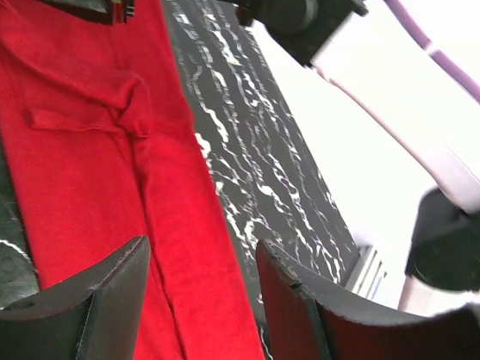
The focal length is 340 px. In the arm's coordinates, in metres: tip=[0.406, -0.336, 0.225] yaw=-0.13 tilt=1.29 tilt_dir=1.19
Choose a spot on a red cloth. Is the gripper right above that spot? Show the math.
Red cloth: at (107, 164)
Going straight down, the gripper lands at: (54, 283)
Offset right in the picture ≈ 0.034 m
Offset up in the picture ≈ 0.126 m
Picture right, in the arm's axes = (cos(yaw), sin(yaw)) = (cos(-0.13), sin(-0.13)) = (0.992, -0.130)
Picture up, in the arm's axes = (-sin(yaw), cos(yaw)) = (0.130, 0.992)
Move = offset right · picture right + offset up · picture up = 0.034 · (0.992, -0.130) + 0.126 · (0.130, 0.992) = (0.050, 0.121) m
Goal = tip + move = (0.406, -0.336) + (0.050, 0.121) = (0.456, -0.215) m
Distance to move = √(0.050² + 0.121²) = 0.131 m
Lined up (within 0.02 m)? 0.131 ≥ 0.02, so no
